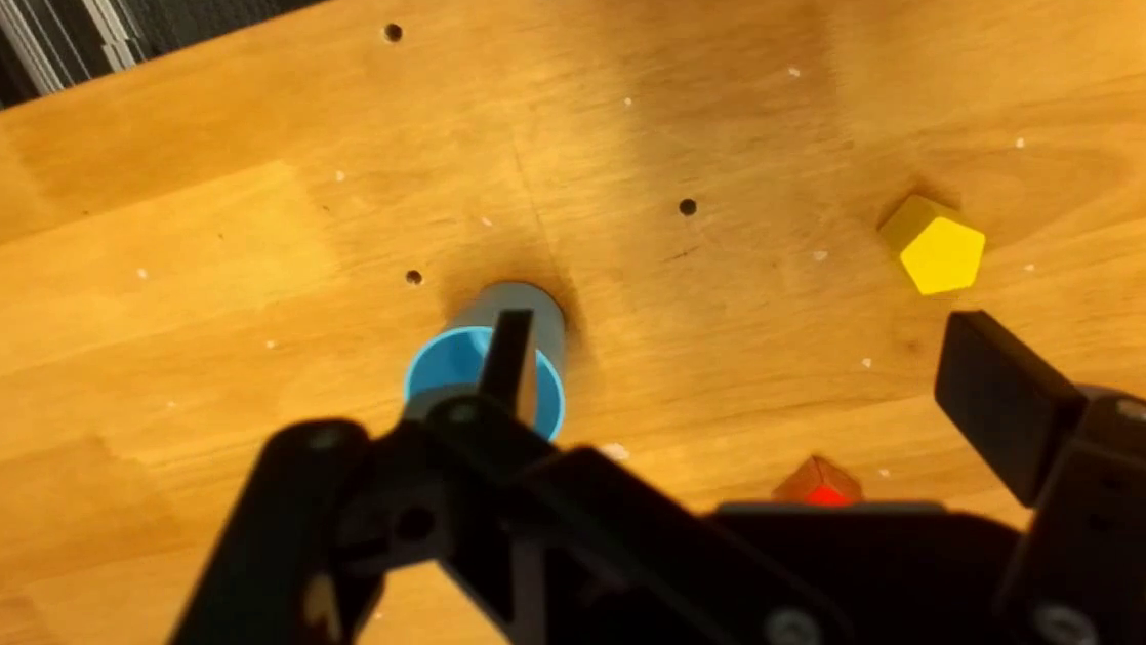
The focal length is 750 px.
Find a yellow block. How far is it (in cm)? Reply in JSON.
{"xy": [937, 243], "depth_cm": 37.8}
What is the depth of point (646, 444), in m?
0.472
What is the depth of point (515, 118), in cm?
40.4
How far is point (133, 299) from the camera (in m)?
0.466
